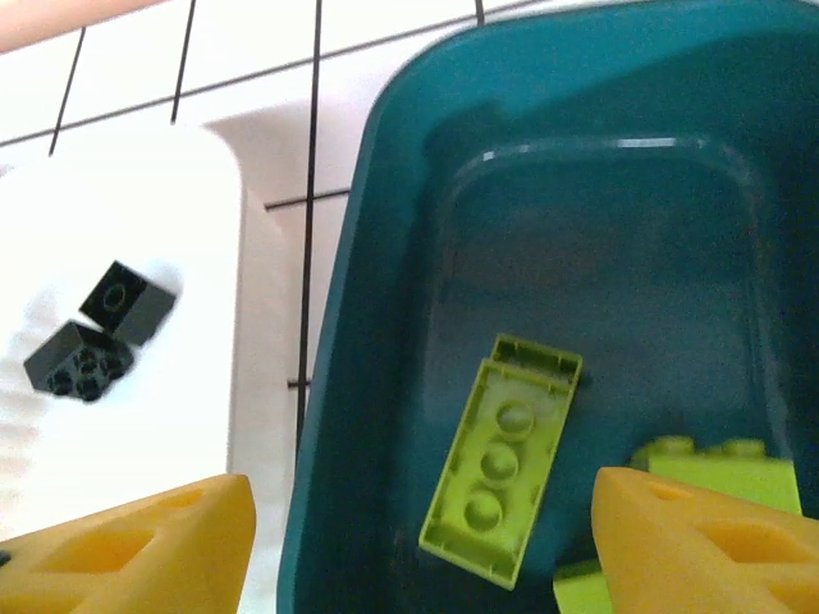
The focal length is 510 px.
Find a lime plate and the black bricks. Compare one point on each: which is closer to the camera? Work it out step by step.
Lime plate: pixel (503, 458), depth ≈ 16.6 cm
Black bricks: pixel (97, 338), depth ≈ 24.6 cm
Compare the depths: 16.6 < 24.6
Closer to the camera: lime plate
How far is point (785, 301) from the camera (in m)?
0.182
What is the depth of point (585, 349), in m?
0.200
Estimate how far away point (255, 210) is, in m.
0.214
